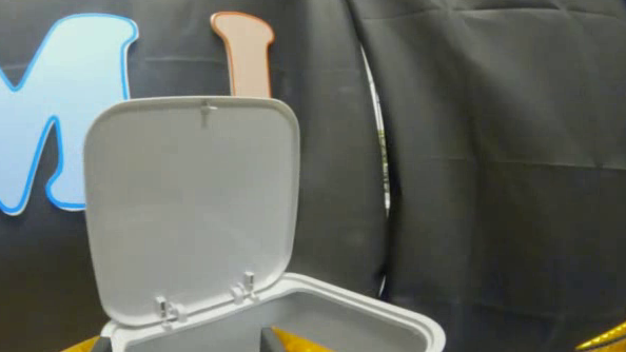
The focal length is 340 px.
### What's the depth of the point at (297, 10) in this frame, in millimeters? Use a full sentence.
The distance from the camera to the point at (297, 10) is 868 millimeters.

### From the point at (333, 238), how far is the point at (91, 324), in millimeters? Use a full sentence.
The distance of the point at (333, 238) from the point at (91, 324) is about 593 millimeters.

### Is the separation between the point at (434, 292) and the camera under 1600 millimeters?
Yes.

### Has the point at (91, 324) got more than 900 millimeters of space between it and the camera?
No.

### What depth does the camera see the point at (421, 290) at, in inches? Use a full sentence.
The depth of the point at (421, 290) is 31.5 inches.

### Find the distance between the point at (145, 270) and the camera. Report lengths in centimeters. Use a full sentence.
The point at (145, 270) lies at roughly 23.9 centimeters from the camera.

